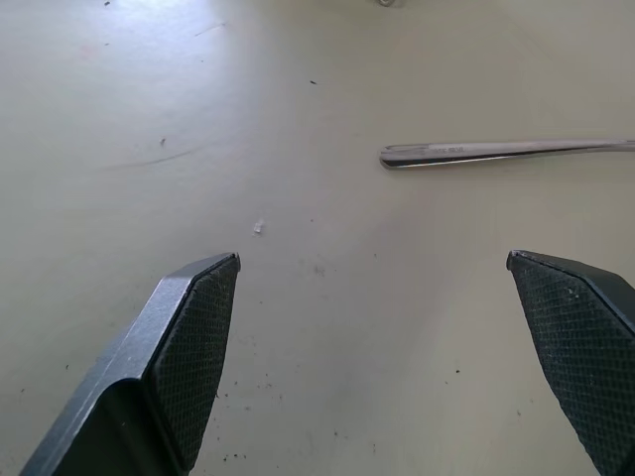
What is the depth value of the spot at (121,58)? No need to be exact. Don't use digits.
twenty-two centimetres
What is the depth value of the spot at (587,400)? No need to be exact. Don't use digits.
seven centimetres
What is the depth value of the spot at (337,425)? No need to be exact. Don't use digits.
twelve centimetres
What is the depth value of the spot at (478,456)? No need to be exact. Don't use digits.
eleven centimetres
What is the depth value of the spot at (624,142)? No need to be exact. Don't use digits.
eighteen centimetres
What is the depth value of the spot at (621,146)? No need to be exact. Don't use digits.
eighteen centimetres
